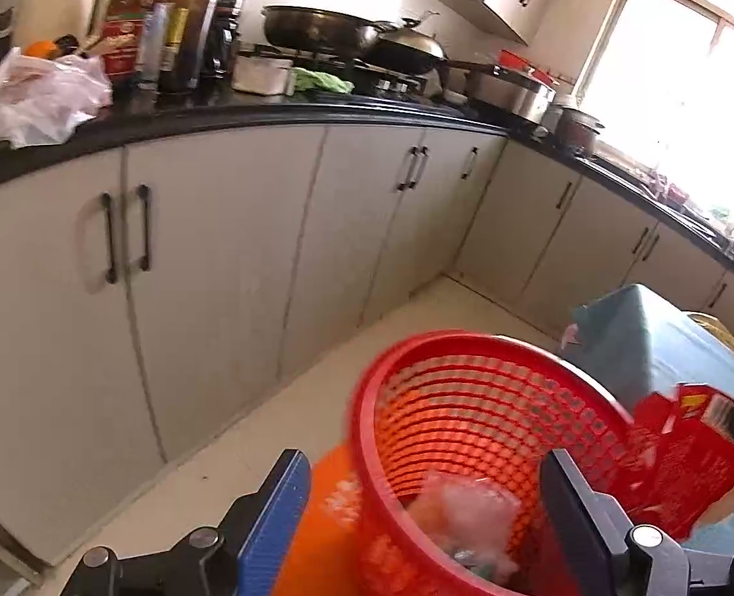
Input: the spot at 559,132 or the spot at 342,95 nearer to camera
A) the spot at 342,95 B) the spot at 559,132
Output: A
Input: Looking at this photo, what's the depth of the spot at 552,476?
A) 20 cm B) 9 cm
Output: B
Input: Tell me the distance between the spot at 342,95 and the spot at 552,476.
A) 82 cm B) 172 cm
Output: A
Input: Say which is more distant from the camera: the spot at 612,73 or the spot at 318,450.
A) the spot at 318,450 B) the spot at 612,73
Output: B
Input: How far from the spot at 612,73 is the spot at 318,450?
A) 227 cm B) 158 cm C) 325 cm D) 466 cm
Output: A
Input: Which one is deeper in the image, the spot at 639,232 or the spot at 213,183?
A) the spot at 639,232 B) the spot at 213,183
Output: A
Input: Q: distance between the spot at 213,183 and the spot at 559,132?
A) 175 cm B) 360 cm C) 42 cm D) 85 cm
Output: A
